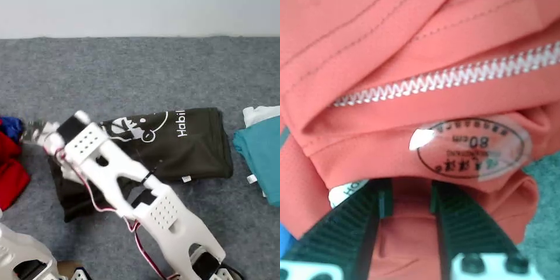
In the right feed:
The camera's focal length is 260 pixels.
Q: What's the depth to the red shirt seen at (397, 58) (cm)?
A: ~8.0 cm
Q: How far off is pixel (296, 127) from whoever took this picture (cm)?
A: ~8.6 cm
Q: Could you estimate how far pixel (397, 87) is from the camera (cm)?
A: ~8.3 cm
